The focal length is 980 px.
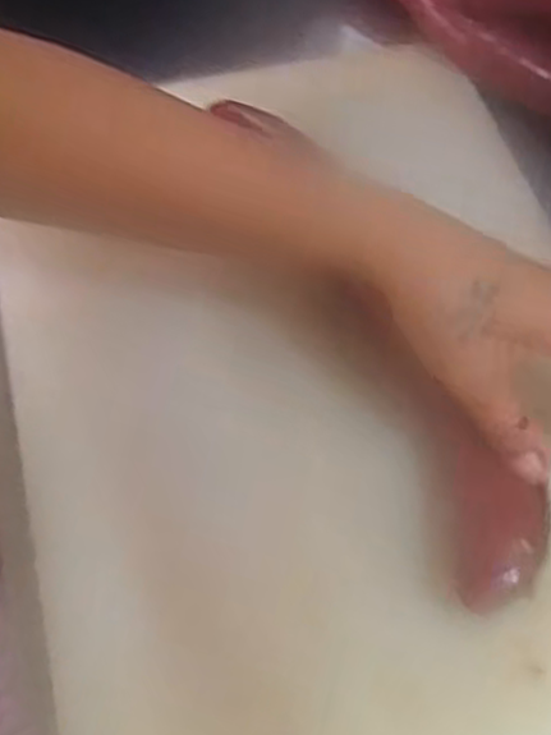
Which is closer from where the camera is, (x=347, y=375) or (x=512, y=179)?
(x=347, y=375)

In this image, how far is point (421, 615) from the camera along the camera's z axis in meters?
0.426

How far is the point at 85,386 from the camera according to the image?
490 millimetres

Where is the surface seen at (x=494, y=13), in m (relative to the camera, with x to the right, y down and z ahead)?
(0.133, -0.215, 0.574)

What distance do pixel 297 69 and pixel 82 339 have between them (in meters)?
0.231

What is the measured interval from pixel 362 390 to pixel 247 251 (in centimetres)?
9.8

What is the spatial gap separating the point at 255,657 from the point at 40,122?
0.240 meters

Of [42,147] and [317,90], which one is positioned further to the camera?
[317,90]

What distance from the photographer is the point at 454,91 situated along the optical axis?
585mm

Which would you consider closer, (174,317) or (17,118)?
(17,118)

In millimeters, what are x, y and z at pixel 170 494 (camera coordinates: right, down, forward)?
(-49, 59, 469)

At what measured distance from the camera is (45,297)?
498mm

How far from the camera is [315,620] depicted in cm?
43.5

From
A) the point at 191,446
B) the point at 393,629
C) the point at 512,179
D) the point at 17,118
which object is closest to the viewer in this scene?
the point at 17,118

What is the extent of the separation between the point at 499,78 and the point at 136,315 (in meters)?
0.277

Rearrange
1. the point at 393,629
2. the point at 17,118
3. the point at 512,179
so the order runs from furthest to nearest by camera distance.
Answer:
the point at 512,179 → the point at 393,629 → the point at 17,118

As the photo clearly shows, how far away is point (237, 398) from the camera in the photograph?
0.478 meters

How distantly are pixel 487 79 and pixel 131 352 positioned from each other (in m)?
0.287

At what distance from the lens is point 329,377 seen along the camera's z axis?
18.46 inches

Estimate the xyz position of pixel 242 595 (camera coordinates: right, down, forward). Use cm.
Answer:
(-1.5, 10.0, 44.5)

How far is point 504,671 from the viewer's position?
41.0 cm

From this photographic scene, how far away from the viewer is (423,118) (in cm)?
58.7
